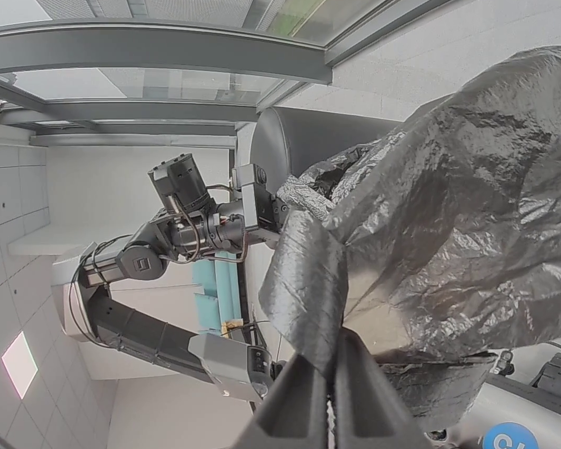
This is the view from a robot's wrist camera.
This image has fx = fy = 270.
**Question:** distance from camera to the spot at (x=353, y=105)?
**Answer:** 99.1 cm

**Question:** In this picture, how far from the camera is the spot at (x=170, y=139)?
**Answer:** 350.9 cm

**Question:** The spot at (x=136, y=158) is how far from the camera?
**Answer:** 348.1 cm

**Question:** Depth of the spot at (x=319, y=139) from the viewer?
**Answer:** 49.5 cm

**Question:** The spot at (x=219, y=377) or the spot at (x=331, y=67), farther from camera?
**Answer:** the spot at (x=331, y=67)

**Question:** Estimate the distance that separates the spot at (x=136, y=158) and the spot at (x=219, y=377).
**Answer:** 372.2 cm

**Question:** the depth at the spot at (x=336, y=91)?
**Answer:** 111.3 cm

